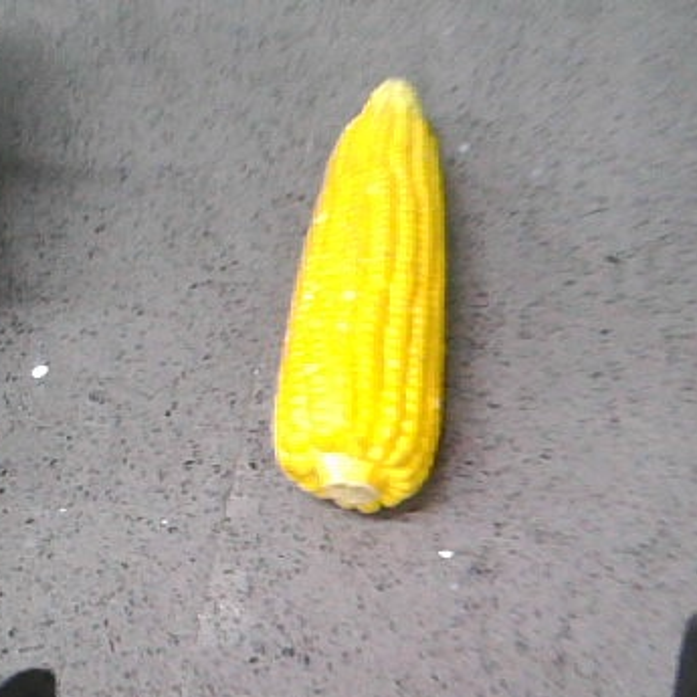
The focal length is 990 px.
The true width of the bright yellow husked corn cob at (360,382) is forty-nine millimetres.
Measured from the camera, the bright yellow husked corn cob at (360,382) is two hundred ninety-five millimetres away.
